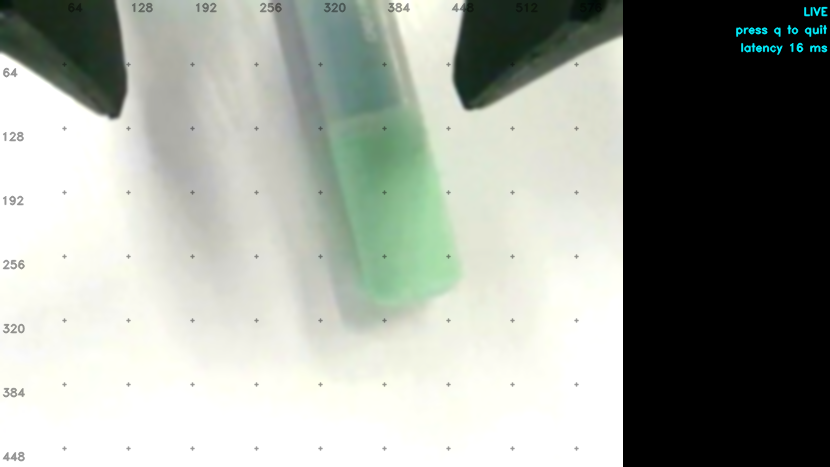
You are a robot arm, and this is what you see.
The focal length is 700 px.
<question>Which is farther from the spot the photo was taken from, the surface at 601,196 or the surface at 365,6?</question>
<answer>surface at 601,196</answer>
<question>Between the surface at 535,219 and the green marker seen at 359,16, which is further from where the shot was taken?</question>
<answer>surface at 535,219</answer>
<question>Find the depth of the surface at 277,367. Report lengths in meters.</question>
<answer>0.173</answer>
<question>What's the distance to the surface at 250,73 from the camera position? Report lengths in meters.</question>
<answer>0.171</answer>
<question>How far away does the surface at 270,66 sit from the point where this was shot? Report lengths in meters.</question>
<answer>0.172</answer>
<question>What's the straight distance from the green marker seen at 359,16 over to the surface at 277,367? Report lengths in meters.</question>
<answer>0.087</answer>
